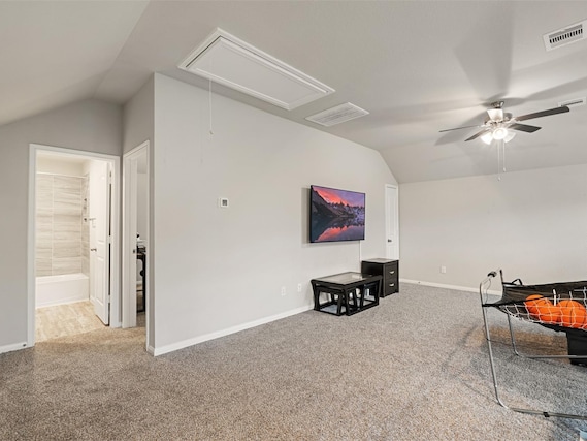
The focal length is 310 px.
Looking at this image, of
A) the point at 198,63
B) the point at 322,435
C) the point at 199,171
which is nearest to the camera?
the point at 322,435

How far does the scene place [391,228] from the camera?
22.3 ft

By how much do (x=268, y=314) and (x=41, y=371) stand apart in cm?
227

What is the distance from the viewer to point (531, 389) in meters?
2.36

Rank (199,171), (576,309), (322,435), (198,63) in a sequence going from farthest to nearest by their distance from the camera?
1. (199,171)
2. (198,63)
3. (576,309)
4. (322,435)

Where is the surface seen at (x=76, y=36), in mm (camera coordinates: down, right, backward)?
(-1203, -1420, -2035)

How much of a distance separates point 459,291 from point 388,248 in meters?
1.51

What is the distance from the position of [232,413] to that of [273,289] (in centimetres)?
204

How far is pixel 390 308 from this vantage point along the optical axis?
15.4 feet

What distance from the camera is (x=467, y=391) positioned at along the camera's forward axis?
2.34 meters

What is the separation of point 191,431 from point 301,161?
3.45 meters

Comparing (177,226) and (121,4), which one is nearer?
(121,4)

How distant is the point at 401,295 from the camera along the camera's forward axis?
5487 millimetres

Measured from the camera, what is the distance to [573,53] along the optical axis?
8.59ft

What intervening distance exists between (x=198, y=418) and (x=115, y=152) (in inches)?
124

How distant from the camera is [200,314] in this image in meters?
3.30

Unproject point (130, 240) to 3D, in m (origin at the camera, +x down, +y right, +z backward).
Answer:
(0.24, -1.99, -3.80)

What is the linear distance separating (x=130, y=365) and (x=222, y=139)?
241cm

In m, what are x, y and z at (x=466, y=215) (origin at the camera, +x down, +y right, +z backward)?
(-0.10, 3.32, -6.06)

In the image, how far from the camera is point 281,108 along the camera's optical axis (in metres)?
3.90

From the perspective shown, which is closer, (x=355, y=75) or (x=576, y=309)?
(x=576, y=309)

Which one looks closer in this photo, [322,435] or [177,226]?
[322,435]

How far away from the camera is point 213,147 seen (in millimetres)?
3446
